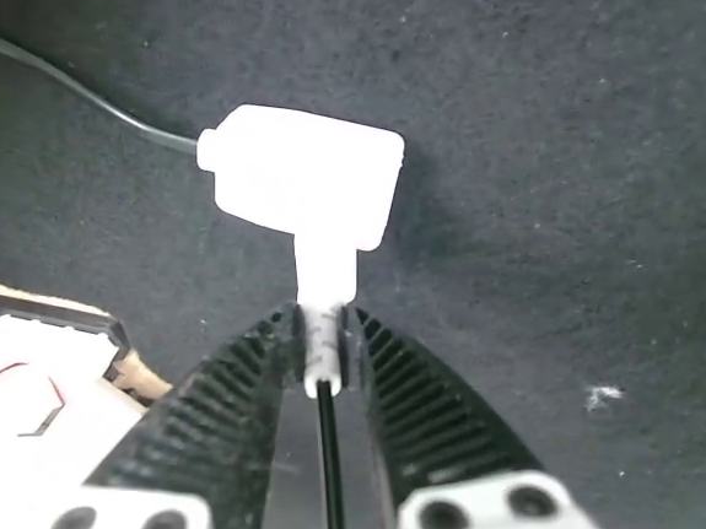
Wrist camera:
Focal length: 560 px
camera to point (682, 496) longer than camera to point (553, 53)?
yes
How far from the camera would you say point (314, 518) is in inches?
~10.7 inches
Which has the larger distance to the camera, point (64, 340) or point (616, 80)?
point (64, 340)
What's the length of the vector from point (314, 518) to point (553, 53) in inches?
~9.1 inches
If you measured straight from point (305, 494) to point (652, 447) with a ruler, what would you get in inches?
~5.8 inches
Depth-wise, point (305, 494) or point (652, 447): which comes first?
point (652, 447)
